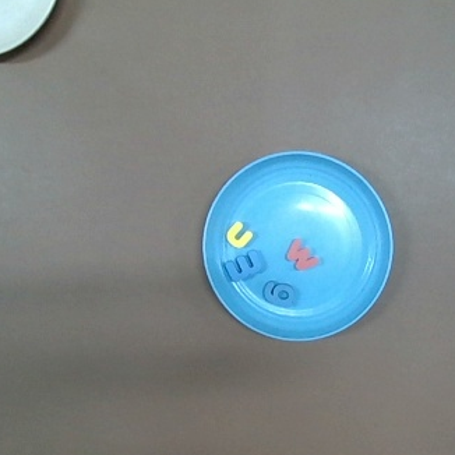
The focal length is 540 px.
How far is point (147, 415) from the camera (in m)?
0.63
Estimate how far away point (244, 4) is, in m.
0.55
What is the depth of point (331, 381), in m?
0.61
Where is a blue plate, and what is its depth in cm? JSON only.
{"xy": [338, 200], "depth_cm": 56.7}
